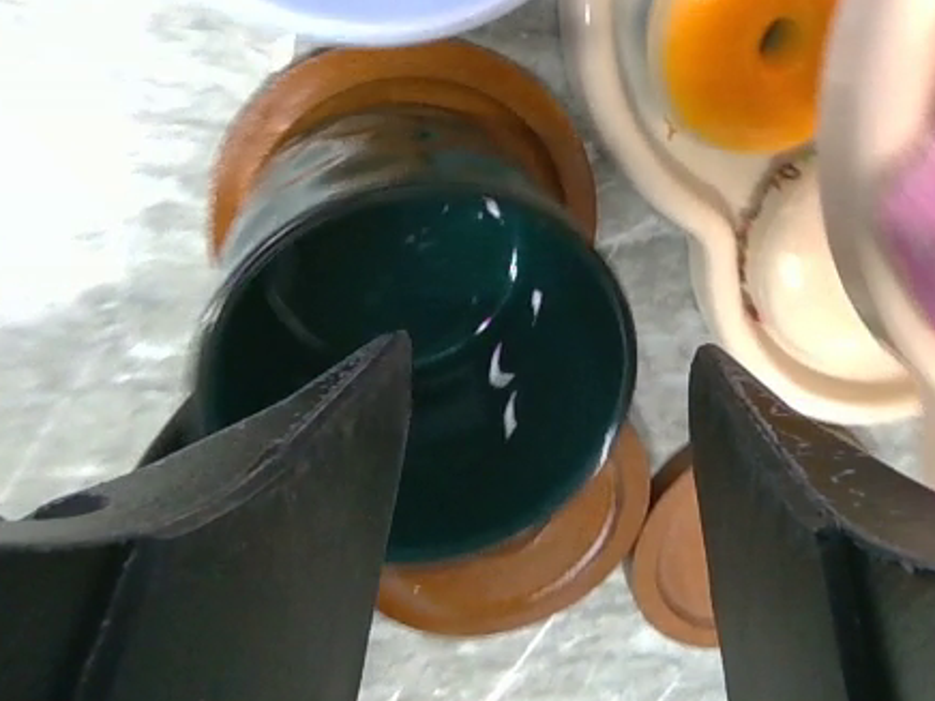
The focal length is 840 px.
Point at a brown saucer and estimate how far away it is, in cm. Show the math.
Pixel: (511, 586)
Edges: (410, 628), (649, 485)
Span in pixels = sqrt((649 - 410)^2 + (628 - 485)^2) = 279 px
True span ≈ 10.0 cm
Distance from the camera = focal length * true span / span in pixels = 840 * 10.0 / 279 = 30.1 cm
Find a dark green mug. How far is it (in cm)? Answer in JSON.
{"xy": [387, 221], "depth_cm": 23.4}
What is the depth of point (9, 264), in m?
0.223
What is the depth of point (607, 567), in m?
0.311
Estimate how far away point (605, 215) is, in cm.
26.7
